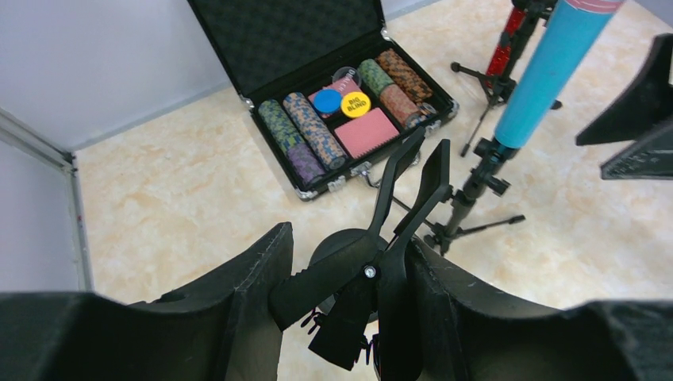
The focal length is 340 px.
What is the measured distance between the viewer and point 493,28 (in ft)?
2.216

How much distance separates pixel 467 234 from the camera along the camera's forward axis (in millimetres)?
486

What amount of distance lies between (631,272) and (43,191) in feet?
3.026

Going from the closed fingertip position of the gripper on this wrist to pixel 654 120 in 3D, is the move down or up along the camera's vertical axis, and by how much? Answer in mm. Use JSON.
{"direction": "up", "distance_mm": 91}

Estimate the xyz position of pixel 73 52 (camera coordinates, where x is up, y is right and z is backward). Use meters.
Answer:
(0.214, -0.417, -0.526)

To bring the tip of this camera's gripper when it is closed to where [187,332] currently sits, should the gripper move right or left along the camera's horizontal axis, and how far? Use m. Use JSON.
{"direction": "left", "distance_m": 0.022}

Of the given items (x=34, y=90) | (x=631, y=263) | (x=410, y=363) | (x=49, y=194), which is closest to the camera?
(x=410, y=363)

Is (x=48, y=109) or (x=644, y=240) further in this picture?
(x=48, y=109)

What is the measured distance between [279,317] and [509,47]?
0.508 metres

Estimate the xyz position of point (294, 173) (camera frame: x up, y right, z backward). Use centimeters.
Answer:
(2.7, -7.4, -53.5)

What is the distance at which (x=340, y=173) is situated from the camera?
520mm

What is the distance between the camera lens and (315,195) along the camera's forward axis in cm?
52.6

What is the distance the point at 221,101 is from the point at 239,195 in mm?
211

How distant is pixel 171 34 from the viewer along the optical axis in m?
0.571

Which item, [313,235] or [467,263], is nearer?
[467,263]

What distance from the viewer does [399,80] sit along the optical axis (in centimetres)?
59.2

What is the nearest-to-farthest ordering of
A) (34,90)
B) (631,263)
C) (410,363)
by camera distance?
1. (410,363)
2. (631,263)
3. (34,90)

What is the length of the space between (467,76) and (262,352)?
2.111ft

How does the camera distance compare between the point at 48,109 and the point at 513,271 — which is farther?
the point at 48,109

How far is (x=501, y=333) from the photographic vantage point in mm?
47

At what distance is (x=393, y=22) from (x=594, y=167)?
46.0 cm

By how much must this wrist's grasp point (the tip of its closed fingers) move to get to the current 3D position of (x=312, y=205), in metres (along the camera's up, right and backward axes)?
(-0.004, -0.047, -0.395)

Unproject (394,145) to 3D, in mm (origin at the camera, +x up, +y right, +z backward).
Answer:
(70, 83, -538)

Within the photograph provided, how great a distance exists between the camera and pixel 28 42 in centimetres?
49.1

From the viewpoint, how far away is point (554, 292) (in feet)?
1.500

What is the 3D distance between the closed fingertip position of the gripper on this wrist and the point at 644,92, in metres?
0.376

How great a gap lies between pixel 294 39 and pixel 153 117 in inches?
12.36
